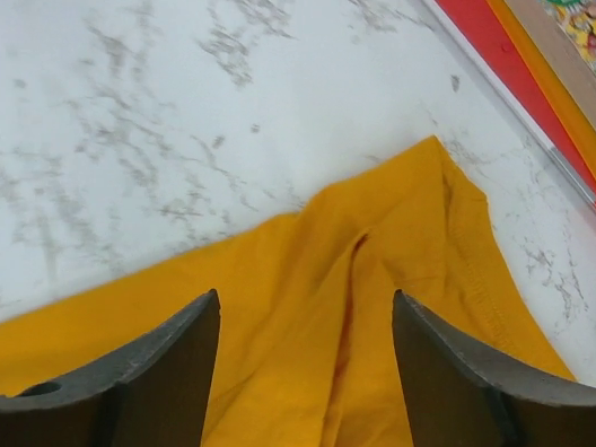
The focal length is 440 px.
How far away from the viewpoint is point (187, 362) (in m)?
0.110

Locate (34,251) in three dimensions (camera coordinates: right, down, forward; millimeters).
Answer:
(-170, 18, 286)

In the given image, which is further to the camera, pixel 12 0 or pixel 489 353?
pixel 12 0

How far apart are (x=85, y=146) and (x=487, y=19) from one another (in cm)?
28.7

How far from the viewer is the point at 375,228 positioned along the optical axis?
250mm

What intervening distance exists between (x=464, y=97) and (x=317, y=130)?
0.342ft

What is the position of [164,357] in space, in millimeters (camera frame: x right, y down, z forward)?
(-28, 28, 93)

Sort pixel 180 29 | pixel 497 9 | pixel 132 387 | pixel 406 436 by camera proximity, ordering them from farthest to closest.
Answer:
pixel 180 29 → pixel 497 9 → pixel 406 436 → pixel 132 387

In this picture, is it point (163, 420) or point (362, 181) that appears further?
point (362, 181)

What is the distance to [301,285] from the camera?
0.265 metres

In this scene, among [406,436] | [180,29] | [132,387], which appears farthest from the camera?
[180,29]

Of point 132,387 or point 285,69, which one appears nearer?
point 132,387

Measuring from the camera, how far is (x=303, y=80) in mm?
311

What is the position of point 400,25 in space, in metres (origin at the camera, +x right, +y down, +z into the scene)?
(0.074, -0.142, 0.320)

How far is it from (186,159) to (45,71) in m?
0.124

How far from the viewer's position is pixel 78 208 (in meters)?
0.292

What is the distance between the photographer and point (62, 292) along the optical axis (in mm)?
278

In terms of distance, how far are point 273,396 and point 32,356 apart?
0.146 metres

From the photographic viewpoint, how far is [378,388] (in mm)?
247

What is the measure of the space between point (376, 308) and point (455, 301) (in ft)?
0.173

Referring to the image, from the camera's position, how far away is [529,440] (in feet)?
0.182

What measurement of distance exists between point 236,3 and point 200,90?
0.074 meters

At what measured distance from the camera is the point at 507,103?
0.290 meters
